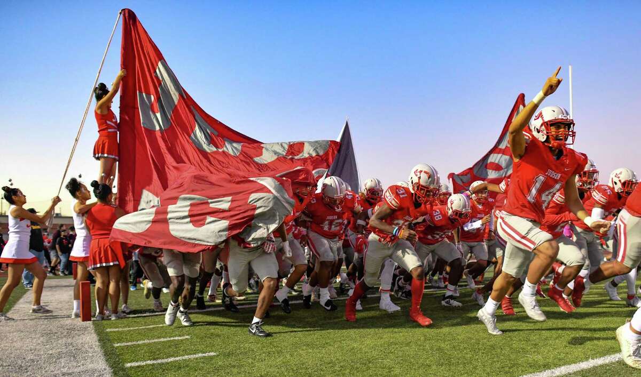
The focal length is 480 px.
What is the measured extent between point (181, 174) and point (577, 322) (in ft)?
20.5

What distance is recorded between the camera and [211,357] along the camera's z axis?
5.09m

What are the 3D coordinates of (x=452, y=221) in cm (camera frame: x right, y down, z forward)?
(234, 58, 855)

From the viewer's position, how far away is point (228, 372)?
4.54 meters

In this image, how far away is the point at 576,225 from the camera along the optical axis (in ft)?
27.4

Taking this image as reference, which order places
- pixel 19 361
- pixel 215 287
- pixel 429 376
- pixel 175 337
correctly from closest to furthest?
pixel 429 376 < pixel 19 361 < pixel 175 337 < pixel 215 287

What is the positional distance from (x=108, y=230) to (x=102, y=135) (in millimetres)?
1974

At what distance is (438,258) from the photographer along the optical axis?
10508mm

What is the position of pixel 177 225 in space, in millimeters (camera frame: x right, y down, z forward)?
(-2034, 530, 6848)

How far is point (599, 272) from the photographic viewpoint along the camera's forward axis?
6.96 metres

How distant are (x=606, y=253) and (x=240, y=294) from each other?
11.0 meters

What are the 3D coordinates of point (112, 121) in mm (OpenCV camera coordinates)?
(-3701, -1200, 8609)

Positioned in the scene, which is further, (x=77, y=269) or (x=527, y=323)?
(x=77, y=269)

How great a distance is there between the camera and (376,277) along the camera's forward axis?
7.17 meters

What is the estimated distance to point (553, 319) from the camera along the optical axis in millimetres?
6434

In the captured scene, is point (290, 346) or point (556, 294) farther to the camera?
point (556, 294)

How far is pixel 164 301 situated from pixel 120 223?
3413 mm

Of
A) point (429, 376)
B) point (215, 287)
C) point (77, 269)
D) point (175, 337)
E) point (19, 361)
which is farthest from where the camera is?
point (215, 287)

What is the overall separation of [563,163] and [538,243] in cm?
96

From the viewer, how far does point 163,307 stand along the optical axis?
353 inches

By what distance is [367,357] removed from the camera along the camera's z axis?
4.88m

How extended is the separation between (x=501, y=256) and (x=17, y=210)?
8.60m

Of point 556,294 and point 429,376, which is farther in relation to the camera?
point 556,294
